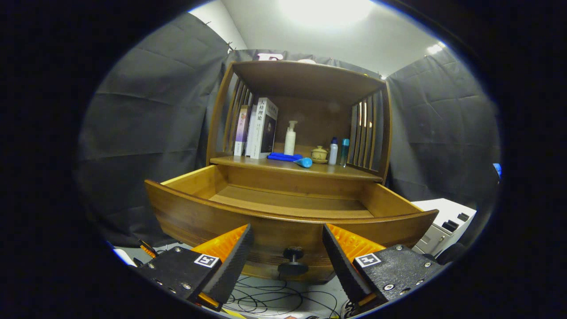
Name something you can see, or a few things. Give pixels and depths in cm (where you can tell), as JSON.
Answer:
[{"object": "white pump bottle", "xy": [290, 138], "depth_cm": 61.5}, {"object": "wooden countertop", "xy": [354, 173]}, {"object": "small lidded pot", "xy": [319, 154], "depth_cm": 60.2}, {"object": "brown wooden drawer", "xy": [212, 217], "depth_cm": 15.4}]

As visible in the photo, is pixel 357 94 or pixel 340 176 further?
pixel 357 94

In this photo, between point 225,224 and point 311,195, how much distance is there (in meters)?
0.373

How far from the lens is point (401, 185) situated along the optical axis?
97.0 cm

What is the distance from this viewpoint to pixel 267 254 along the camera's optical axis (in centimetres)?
15.4

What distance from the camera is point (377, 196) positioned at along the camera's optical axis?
0.360 m

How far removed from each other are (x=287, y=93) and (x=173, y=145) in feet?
2.605

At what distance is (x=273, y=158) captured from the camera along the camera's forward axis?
0.577 m

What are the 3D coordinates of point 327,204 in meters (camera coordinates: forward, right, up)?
(0.432, 0.126, -0.142)

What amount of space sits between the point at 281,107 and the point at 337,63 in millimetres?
1340

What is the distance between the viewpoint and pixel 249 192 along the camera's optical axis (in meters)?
0.465

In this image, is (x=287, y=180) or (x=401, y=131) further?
(x=401, y=131)

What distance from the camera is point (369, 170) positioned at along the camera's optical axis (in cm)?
46.5

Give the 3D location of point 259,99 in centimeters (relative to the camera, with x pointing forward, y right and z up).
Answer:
(49.9, -10.5, 28.8)

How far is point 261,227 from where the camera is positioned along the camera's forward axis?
150mm

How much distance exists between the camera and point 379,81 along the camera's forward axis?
1.123 feet

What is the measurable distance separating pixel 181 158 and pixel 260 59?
139.4 cm
